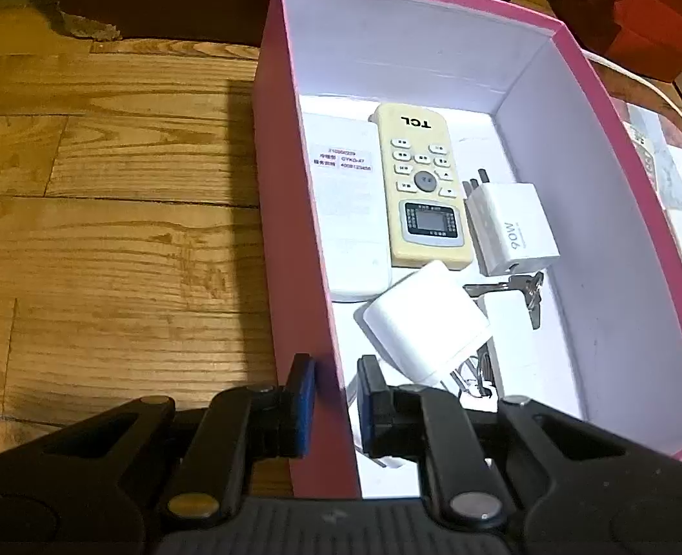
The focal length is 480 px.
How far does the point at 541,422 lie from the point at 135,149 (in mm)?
285

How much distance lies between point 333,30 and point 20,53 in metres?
0.251

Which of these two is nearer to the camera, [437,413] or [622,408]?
[437,413]

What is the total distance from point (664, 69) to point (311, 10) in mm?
544

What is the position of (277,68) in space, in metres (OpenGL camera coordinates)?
(-0.030, 0.100, -0.216)

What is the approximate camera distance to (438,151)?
1.029 ft

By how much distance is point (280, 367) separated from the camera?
0.232 m

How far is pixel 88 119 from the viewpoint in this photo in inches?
11.14

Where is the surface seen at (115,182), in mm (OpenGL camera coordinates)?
(-140, 58, -272)

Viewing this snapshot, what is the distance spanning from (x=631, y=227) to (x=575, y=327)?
8.1 centimetres

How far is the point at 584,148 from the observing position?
27.9 cm

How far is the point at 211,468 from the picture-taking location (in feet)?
0.228

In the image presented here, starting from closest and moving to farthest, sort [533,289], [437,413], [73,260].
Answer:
1. [437,413]
2. [73,260]
3. [533,289]

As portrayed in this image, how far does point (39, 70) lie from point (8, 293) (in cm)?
17.9

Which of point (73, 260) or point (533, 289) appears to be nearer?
point (73, 260)

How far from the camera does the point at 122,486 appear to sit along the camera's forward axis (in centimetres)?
6.3

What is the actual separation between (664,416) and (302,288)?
8.58 inches

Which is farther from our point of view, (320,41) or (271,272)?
(320,41)

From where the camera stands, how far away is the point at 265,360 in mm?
257

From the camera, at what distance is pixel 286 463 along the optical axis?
0.757ft

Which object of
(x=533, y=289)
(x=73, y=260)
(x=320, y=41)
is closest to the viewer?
(x=73, y=260)

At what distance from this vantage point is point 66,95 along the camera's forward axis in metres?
0.285

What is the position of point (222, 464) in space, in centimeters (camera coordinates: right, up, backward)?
(-1.8, -3.0, -7.1)
